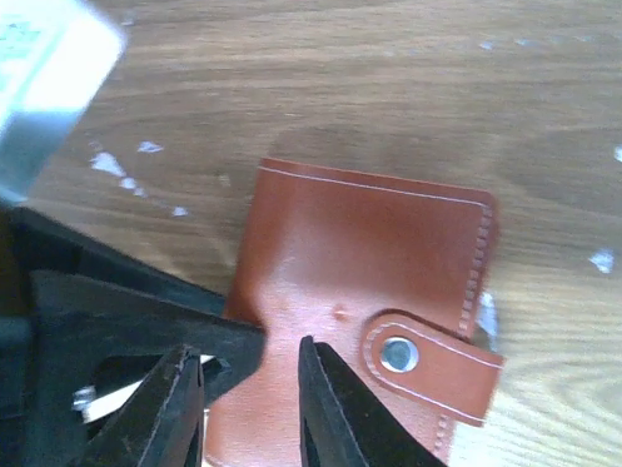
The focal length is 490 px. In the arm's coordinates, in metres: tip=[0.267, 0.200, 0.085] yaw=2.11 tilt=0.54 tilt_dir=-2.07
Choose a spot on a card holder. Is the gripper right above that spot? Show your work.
Card holder: at (359, 261)
Spot straight below the gripper: (306, 307)
Offset right in the picture: about 0.016 m
Offset up in the picture: about 0.015 m
Picture right, in the arm's axes = (cos(yaw), sin(yaw)) = (cos(2.11), sin(2.11)) = (-0.513, 0.858)
Picture up, in the arm's axes = (-sin(yaw), cos(yaw)) = (-0.858, -0.513)
Move = offset right * picture right + offset up * picture up = 0.016 * (-0.513, 0.858) + 0.015 * (-0.858, -0.513) = (-0.021, 0.006) m
New position = tip + move = (0.267, 0.200) + (-0.021, 0.006) = (0.246, 0.206) m
Distance to move = sqrt((-0.021)^2 + 0.006^2) = 0.022 m
Lined up (within 0.02 m)? 0.022 >= 0.02, so no
